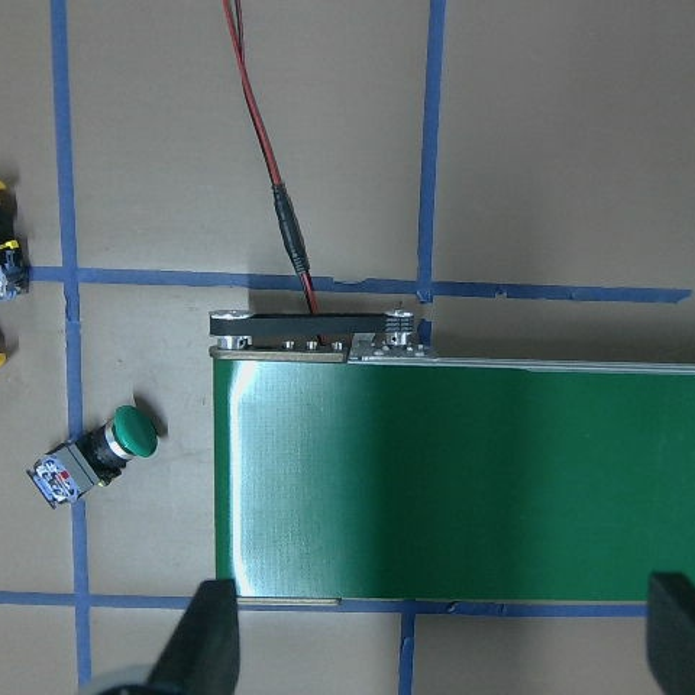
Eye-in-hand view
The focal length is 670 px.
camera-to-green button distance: 45.7 cm
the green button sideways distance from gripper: left by 18.3 cm
